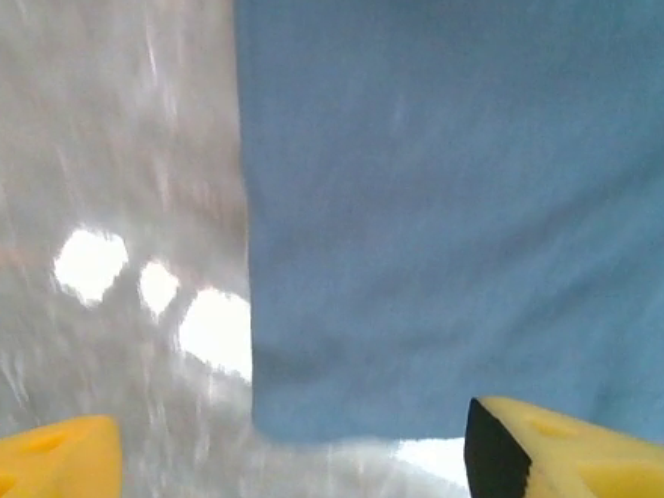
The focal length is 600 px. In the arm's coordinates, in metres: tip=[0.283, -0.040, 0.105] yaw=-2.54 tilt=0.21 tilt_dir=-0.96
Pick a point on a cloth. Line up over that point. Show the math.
Cloth: pixel (507, 46)
Going straight down, the gripper lands at: (294, 249)
Offset right in the picture: about 0.060 m
Offset up in the picture: about 0.059 m
Picture right, in the arm's axes = (cos(yaw), sin(yaw)) = (cos(-2.54), sin(-2.54)) = (-0.824, -0.566)
Picture up, in the arm's axes = (-sin(yaw), cos(yaw)) = (0.566, -0.824)
Move = offset right * picture right + offset up * picture up = 0.060 * (-0.824, -0.566) + 0.059 * (0.566, -0.824) = (-0.016, -0.083) m
New position = tip + move = (0.283, -0.040) + (-0.016, -0.083) = (0.267, -0.123) m
Length of the move = sqrt((-0.016)^2 + (-0.083)^2) = 0.085 m
Lined up to begin with (within 0.02 m)? 0.085 >= 0.02, so no
